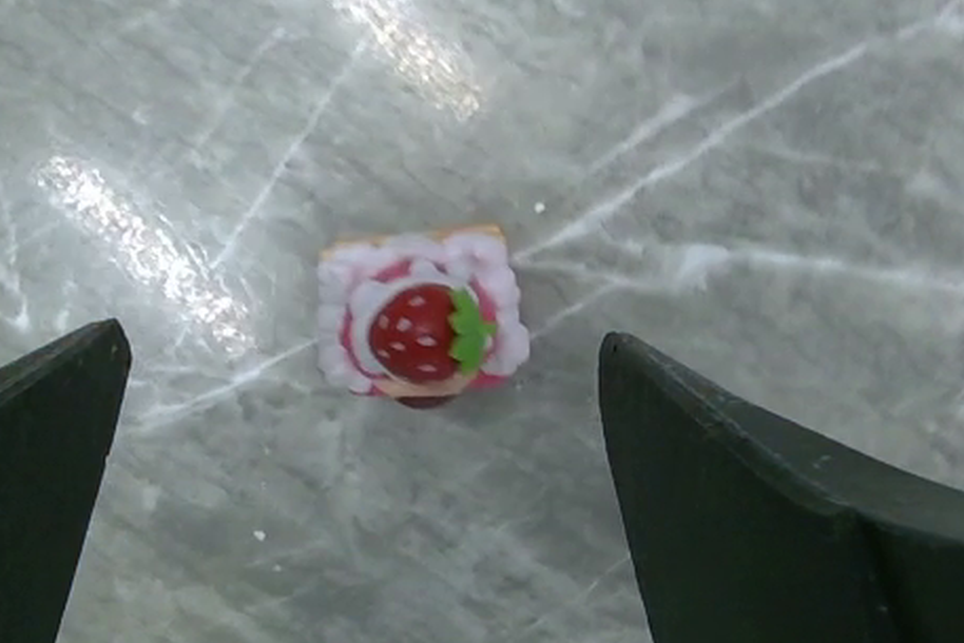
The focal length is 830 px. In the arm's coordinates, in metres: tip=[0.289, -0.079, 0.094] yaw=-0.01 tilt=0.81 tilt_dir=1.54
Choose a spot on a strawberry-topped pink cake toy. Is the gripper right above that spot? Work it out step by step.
Strawberry-topped pink cake toy: at (420, 308)
Spot straight below the gripper: (362, 326)
Offset right in the image ≈ 0.012 m
Offset up in the image ≈ 0.005 m
Image right, in the arm's axes = (cos(yaw), sin(yaw)) = (cos(-0.01), sin(-0.01)) = (1.000, -0.010)
Image up, in the arm's axes = (-sin(yaw), cos(yaw)) = (0.010, 1.000)
Move = offset right × image right + offset up × image up = 0.012 × (1.000, -0.010) + 0.005 × (0.010, 1.000) = (0.012, 0.005) m
New position = tip + move = (0.289, -0.079) + (0.012, 0.005) = (0.301, -0.074) m
Length of the move = √(0.012² + 0.005²) = 0.013 m
Lined up (within 0.02 m)? 0.013 < 0.02, so yes
